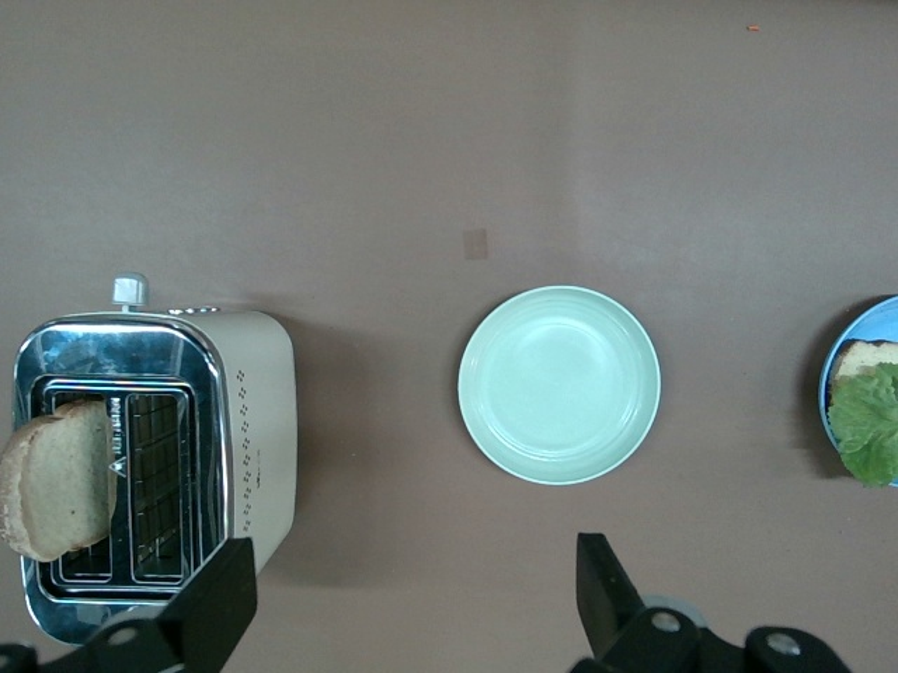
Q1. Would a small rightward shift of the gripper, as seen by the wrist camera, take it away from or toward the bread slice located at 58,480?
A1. away from

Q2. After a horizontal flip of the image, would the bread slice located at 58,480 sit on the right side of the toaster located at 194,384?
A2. yes

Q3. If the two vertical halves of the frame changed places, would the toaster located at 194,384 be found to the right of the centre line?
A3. yes

